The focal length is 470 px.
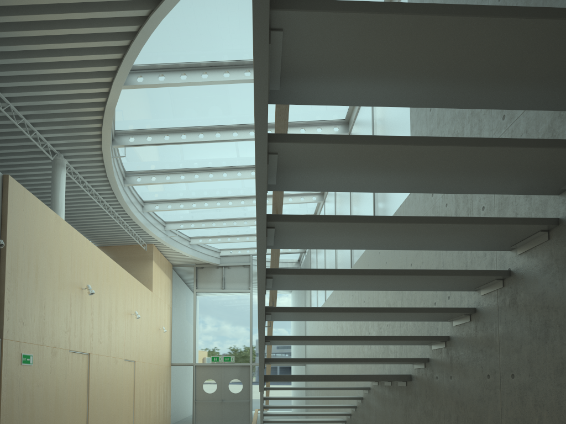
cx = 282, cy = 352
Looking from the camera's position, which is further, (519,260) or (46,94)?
(46,94)

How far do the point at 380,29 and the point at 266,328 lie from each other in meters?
15.2

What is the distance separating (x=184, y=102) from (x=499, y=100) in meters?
6.71

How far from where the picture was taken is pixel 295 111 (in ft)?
26.0

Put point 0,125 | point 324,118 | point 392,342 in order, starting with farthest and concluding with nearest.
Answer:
point 324,118, point 0,125, point 392,342

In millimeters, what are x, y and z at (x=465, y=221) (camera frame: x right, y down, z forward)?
(936, -671, 2407)

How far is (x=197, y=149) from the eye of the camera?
29.6ft

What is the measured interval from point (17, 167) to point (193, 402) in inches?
382

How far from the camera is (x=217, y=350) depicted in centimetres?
1654

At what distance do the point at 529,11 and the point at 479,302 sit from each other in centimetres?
209

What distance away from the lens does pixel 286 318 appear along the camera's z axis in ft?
12.0

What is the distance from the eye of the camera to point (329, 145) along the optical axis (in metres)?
1.91

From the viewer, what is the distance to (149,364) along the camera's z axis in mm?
13222

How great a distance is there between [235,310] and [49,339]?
992 centimetres

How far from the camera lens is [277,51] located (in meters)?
1.58

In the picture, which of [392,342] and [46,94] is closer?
[392,342]

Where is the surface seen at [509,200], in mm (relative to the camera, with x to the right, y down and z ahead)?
(1405, -943, 2915)

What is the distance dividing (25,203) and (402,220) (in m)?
5.77

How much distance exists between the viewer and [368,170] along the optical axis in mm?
2138

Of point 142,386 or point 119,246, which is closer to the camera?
point 142,386

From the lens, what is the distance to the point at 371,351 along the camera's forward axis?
6.57m

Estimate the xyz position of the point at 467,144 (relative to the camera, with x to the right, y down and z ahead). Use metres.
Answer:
(0.76, -0.85, 1.92)

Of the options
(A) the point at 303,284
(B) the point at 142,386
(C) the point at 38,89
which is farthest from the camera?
(B) the point at 142,386
